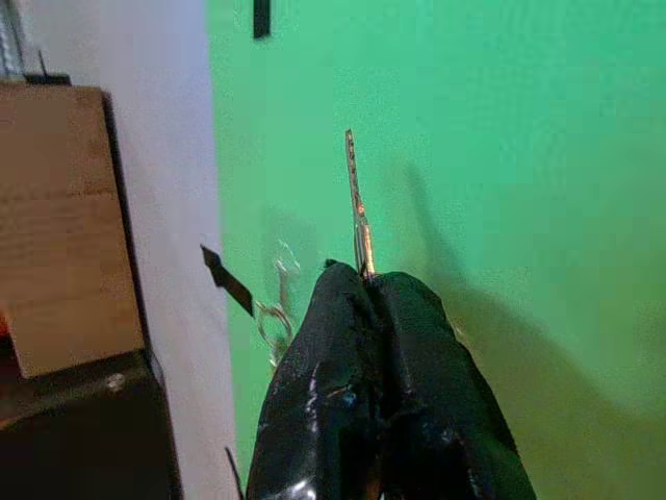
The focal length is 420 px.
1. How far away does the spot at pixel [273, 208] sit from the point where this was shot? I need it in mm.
roughly 210 mm
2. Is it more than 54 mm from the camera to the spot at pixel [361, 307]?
yes
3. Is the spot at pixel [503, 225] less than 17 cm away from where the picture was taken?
yes
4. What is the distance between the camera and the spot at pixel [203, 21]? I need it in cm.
roughly 24.5 cm
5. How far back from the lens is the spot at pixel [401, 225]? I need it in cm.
roughly 13.3 cm
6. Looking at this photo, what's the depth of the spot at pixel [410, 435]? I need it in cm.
roughly 6.0 cm
